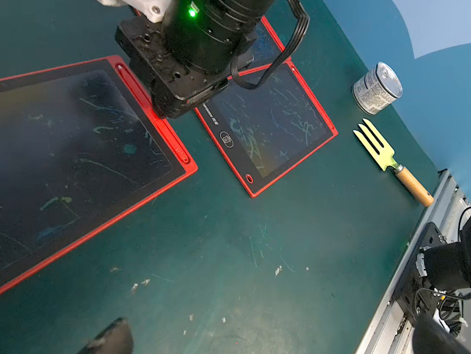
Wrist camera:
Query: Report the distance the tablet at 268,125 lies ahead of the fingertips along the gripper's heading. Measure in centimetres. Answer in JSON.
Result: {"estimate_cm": 29.6}
